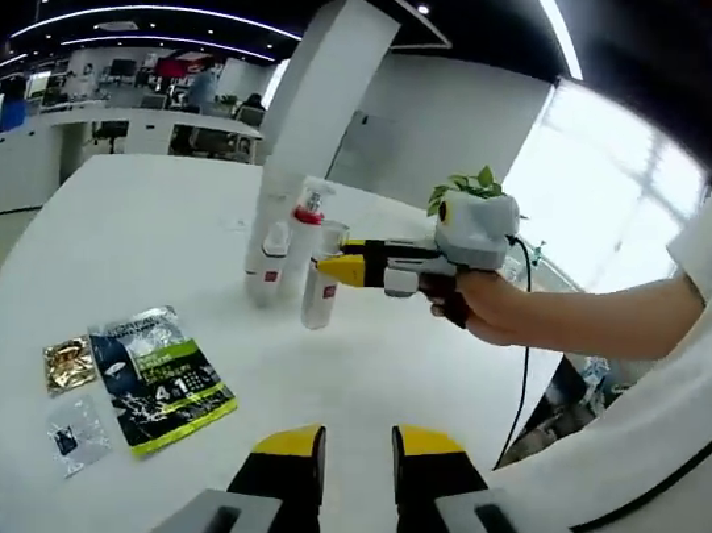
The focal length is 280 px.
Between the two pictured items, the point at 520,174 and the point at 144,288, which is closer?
the point at 144,288

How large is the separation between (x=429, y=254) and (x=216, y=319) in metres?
0.256

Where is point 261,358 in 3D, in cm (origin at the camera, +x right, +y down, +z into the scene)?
(-10.5, 10.0, 28.2)

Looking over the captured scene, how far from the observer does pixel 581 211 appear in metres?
1.756

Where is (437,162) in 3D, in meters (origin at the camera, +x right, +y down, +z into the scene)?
(0.861, -1.125, 2.739)

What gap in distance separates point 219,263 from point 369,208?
0.777 m

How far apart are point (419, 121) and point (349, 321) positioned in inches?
122.86

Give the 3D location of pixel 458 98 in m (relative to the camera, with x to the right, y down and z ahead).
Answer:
(1.116, -1.896, 2.516)

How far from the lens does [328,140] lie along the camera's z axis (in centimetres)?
283.4

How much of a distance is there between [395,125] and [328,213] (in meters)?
2.831

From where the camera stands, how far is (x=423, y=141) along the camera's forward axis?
284.0 centimetres

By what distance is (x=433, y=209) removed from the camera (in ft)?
3.928

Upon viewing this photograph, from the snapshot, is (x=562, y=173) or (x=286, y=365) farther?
(x=562, y=173)

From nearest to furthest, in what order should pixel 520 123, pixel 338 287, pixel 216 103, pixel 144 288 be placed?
pixel 144 288
pixel 338 287
pixel 520 123
pixel 216 103

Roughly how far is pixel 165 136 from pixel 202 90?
1.760m

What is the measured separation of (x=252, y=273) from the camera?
0.351m

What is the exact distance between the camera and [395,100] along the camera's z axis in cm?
306.6

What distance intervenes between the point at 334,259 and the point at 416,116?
3.238 m

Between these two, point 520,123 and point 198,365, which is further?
point 520,123

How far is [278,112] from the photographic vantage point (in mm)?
2587

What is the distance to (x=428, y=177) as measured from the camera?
2.816 metres

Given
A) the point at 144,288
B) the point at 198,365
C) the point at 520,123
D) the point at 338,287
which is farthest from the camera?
the point at 520,123

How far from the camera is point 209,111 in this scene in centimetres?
278.9
